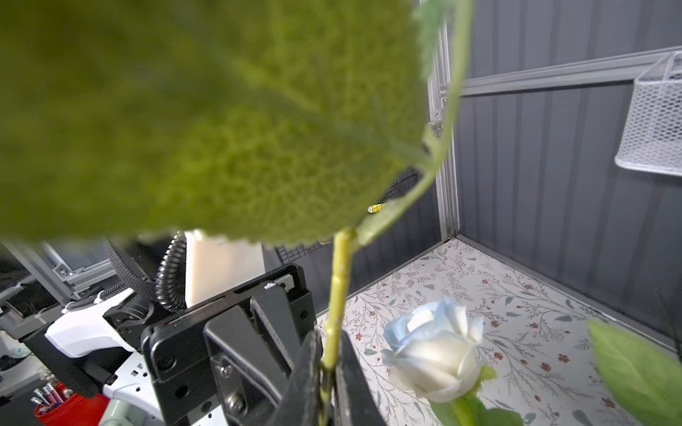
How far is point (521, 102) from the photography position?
537mm

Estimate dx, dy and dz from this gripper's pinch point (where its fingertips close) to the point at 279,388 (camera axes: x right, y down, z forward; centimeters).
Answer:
(-2.0, 2.1, 0.6)

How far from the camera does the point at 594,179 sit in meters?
0.472

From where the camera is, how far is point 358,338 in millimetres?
628

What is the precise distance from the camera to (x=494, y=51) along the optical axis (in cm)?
54.4

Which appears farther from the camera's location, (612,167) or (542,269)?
(542,269)

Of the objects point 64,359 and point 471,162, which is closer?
point 64,359

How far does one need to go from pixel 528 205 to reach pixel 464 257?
0.733ft

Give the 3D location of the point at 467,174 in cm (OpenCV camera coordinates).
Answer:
(43.9, -9.6, 74.9)

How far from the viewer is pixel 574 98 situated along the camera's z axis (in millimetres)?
454

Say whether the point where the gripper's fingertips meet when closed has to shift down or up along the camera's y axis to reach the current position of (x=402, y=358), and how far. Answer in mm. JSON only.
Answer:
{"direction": "down", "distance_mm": 40}

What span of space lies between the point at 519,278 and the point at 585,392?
0.260 metres

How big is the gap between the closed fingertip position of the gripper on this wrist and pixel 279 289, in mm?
63

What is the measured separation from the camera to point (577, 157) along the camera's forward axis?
0.484 metres

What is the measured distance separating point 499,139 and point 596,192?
21.6 centimetres

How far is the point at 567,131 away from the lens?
0.483 meters

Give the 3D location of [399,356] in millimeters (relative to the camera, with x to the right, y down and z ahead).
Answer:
(46, 90, 155)

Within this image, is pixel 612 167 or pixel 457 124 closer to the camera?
pixel 612 167

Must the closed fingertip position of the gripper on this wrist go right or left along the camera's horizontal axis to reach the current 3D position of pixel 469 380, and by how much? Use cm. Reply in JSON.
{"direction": "right", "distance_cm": 8.9}

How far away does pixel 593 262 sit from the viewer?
530 millimetres

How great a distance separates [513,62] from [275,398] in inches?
27.72

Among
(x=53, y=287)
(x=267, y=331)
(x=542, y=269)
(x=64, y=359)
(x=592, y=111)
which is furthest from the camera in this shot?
(x=542, y=269)

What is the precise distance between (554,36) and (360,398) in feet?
2.163

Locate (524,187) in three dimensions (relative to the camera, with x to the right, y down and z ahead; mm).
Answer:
(497, -47, 604)

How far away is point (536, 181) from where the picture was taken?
0.572 meters

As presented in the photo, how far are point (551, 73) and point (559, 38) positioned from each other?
2.13 inches

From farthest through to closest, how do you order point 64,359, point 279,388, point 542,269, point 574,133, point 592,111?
point 542,269 > point 574,133 > point 592,111 > point 64,359 > point 279,388
